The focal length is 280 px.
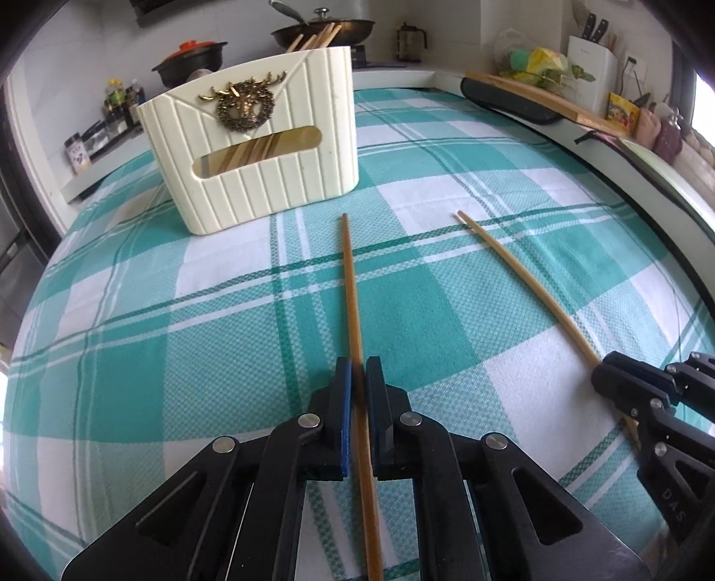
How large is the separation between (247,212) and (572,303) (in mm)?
248

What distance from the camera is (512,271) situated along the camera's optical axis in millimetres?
161

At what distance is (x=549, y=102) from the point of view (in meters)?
0.278

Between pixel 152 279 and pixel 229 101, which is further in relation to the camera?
pixel 152 279

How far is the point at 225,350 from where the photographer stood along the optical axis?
5.44 inches

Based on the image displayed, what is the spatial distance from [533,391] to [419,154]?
25.9 centimetres

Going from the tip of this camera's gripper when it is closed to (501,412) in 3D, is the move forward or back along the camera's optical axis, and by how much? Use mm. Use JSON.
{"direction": "back", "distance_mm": 23}

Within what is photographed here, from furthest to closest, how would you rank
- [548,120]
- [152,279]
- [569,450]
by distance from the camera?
[548,120], [152,279], [569,450]

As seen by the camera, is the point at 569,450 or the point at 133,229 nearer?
the point at 569,450

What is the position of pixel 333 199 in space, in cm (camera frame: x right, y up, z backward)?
(-1.8, 8.0, -22.0)

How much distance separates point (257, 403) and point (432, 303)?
4.16 inches

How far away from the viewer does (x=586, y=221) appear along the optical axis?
193 mm

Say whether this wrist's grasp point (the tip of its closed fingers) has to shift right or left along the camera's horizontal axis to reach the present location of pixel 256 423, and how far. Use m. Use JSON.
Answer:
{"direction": "left", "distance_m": 0.045}

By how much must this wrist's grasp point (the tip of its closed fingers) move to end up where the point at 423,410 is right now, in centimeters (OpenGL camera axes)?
(3.1, -1.6, 1.7)

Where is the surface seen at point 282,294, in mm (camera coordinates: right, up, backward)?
(-43, 1, -159)

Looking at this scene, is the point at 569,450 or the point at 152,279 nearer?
the point at 569,450

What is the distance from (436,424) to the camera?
0.236 feet

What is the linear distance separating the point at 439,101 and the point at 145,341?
629 mm

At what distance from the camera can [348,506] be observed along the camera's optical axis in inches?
3.46

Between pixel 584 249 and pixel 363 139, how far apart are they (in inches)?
10.90

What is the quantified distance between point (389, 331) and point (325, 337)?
3.3 centimetres

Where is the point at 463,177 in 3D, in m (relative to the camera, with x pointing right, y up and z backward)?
(0.105, 0.115, -0.237)

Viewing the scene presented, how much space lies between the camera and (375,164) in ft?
0.846

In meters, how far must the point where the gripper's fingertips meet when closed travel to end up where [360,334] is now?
0.018

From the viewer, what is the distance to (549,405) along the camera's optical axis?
105mm

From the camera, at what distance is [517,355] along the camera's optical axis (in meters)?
0.125

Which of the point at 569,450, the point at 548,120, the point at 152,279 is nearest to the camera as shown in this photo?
the point at 569,450
